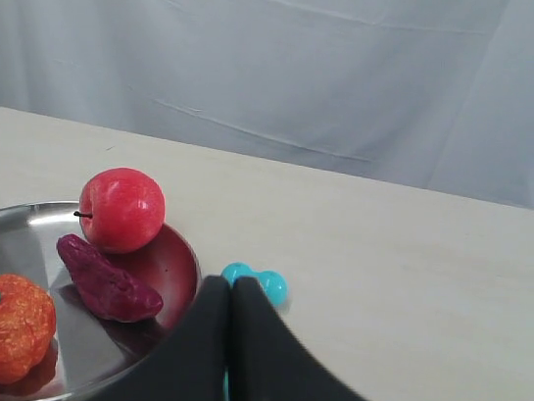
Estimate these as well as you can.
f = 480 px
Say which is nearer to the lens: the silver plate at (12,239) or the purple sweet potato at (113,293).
the purple sweet potato

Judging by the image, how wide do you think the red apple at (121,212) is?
80 mm

